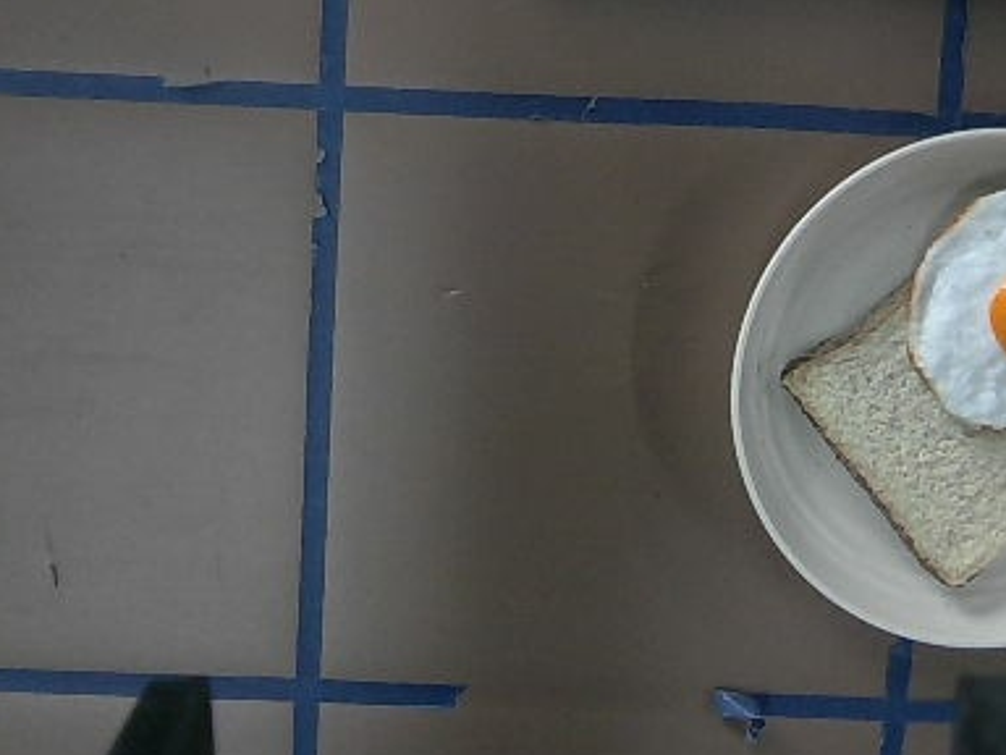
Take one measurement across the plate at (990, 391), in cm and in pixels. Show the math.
Actual size ≈ 20.2 cm
Endpoints: (990, 129), (990, 646)
Size in pixels = 646 - 129 = 517 px
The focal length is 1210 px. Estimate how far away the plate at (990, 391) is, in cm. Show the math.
Distance from the camera = focal length · actual size / size in pixels = 1210 · 20.2 / 517 = 47.3 cm
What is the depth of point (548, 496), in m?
0.490
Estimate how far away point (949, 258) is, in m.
0.458
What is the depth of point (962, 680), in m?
0.501
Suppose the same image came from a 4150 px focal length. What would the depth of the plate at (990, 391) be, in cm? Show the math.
Distance from the camera = focal length · actual size / size in pixels = 4150 · 20.2 / 517 = 162.1 cm
